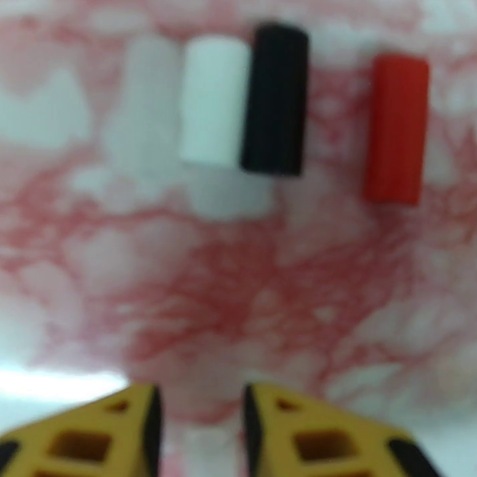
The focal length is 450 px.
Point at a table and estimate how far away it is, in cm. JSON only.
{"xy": [3, 238], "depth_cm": 12.1}
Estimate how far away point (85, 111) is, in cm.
12.0
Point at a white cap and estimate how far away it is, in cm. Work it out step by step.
Location: (212, 105)
Edges: (206, 165), (219, 35)
Size in pixels = √((219 − 206)² + (165 − 35)²) = 131 px
Physical size ≈ 3.2 cm
Distance from the camera = focal length × physical size ÷ size in pixels = 450 × 3.2 ÷ 131 = 11.0 cm
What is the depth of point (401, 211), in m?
0.114
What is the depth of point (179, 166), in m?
0.118
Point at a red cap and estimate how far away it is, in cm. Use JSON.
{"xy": [395, 129], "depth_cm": 10.3}
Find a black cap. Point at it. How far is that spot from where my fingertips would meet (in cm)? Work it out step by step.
Where the fingertips would meet: pixel (214, 407), depth ≈ 9.0 cm
Black cap: pixel (276, 99), depth ≈ 10.4 cm
Forward = object depth − fingertip depth = 10.4 − 9.0 = 1.4 cm
Right of the fingertips ≈ 1.5 cm
Down from the fingertips ≈ -6.9 cm
Distance = √(forward² + right² + down²) = √(1.4² + 1.5² + (-6.9)²) = 7.2 cm
